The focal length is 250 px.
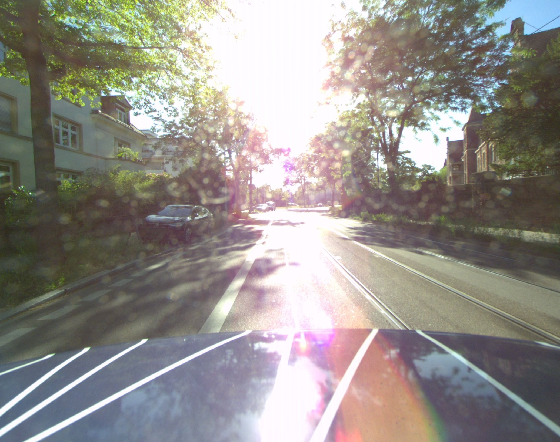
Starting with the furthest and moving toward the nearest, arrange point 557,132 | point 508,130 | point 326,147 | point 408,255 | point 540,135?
point 326,147, point 508,130, point 540,135, point 557,132, point 408,255

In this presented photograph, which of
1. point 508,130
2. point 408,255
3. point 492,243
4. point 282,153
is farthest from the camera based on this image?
point 282,153

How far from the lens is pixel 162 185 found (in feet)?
76.6

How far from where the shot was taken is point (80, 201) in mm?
10432

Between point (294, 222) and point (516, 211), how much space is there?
13794 millimetres

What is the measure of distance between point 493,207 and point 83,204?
1857cm

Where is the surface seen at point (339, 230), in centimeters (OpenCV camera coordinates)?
(352, 56, 1425)

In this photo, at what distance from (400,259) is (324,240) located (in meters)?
4.16

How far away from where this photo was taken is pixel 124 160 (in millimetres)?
19570

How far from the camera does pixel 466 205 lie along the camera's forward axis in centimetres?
1319

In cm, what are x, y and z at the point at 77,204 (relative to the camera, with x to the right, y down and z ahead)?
(-819, -70, 1044)

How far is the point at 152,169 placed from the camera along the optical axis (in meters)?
40.5

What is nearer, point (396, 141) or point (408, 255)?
point (408, 255)

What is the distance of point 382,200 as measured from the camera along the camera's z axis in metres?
24.7

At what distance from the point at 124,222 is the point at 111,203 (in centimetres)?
179

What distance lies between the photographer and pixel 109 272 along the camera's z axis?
6305 millimetres

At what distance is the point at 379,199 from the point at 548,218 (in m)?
16.0

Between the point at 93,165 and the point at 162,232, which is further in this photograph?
the point at 93,165

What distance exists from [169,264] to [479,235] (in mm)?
10415

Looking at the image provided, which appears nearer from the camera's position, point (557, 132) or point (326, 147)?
point (557, 132)

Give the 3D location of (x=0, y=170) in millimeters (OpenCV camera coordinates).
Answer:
(-13549, -2496, 12600)

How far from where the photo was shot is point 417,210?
60.0 ft

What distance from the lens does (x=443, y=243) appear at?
30.8 ft
